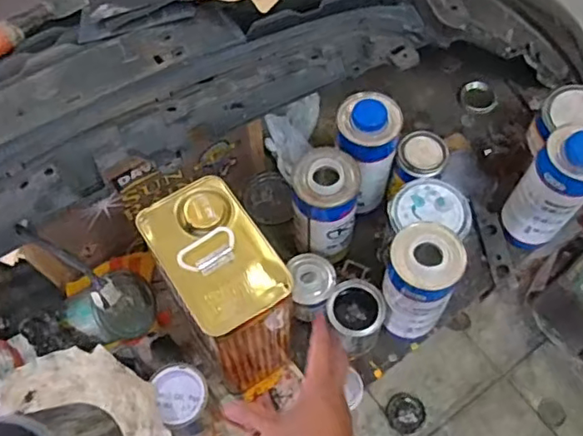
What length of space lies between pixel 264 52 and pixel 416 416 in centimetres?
109.3

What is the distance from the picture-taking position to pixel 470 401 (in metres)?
1.461

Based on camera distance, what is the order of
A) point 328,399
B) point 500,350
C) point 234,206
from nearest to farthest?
point 328,399
point 234,206
point 500,350

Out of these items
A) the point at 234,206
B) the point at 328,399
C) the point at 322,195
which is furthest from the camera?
the point at 322,195

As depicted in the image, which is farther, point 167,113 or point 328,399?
point 167,113

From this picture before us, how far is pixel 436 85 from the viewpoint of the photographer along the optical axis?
39.70 inches

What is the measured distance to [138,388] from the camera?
2.088 feet

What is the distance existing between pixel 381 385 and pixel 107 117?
108.7 cm

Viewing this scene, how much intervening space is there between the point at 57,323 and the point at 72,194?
18.1cm

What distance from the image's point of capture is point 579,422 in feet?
4.844

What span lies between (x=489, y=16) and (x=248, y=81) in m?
0.391

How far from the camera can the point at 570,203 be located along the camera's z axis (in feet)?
2.428

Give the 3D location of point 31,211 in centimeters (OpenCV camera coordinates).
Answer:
(-28.8, -0.7, 64.0)

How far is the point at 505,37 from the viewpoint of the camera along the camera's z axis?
86.8 centimetres

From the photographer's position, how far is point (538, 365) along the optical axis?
5.027ft

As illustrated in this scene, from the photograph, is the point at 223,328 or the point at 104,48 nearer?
the point at 223,328

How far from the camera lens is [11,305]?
86.6 centimetres

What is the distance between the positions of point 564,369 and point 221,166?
1.168m

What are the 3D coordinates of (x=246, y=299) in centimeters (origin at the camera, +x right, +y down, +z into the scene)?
(-4.5, 8.0, 57.3)

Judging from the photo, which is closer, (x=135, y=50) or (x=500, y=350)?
(x=135, y=50)

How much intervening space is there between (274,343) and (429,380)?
2.654 feet

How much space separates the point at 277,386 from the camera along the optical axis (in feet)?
2.551

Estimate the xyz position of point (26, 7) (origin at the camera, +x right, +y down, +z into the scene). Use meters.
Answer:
(-0.349, -0.278, 0.760)
